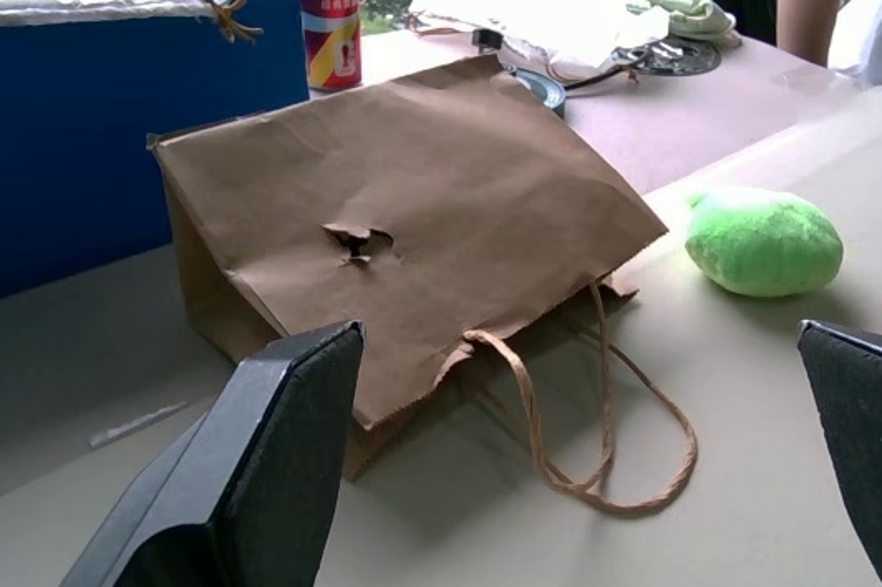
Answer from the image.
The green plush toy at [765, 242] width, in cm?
approx. 8.3 centimetres
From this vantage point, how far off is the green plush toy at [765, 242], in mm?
approx. 347 millimetres
